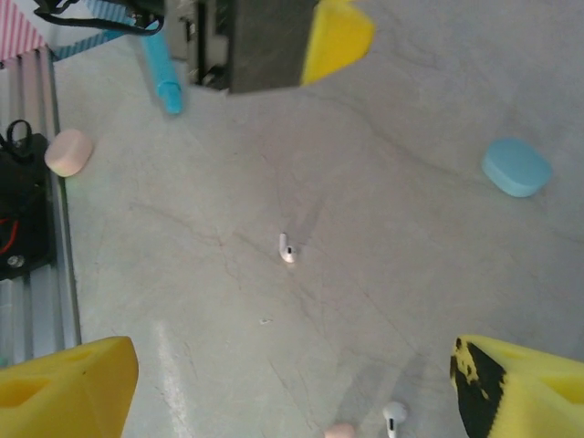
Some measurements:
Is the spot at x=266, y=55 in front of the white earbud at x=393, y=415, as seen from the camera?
yes

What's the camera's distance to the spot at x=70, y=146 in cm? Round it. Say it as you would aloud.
forty-three centimetres

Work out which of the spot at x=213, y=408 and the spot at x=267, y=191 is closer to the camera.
the spot at x=213, y=408

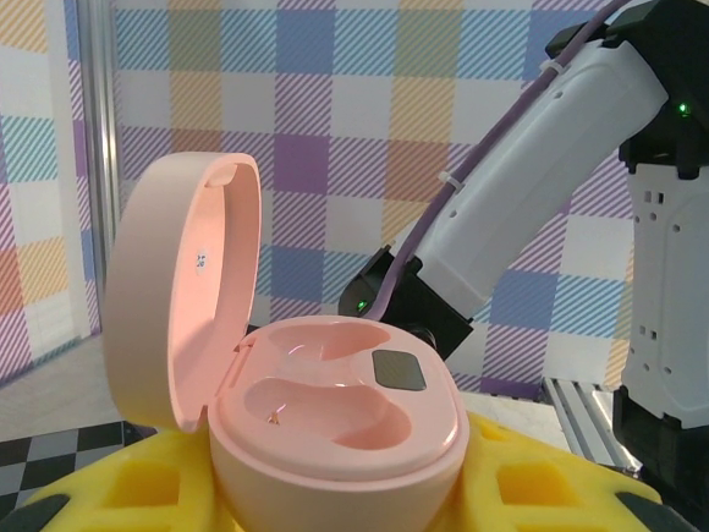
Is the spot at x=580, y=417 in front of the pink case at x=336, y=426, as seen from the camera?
no

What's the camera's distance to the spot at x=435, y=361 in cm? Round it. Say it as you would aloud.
nine centimetres

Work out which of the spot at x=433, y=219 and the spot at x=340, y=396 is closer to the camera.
the spot at x=340, y=396

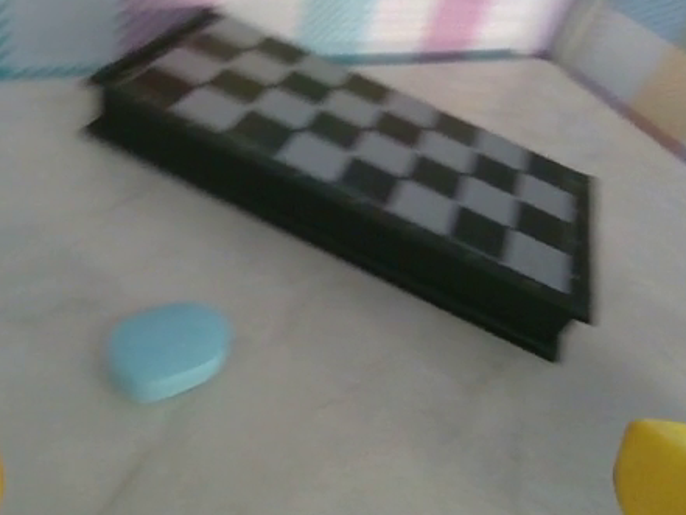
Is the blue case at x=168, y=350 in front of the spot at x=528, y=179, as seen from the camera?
yes

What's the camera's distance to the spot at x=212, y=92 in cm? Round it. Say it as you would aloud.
forty-three centimetres

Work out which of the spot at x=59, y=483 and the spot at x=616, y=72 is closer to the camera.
the spot at x=59, y=483

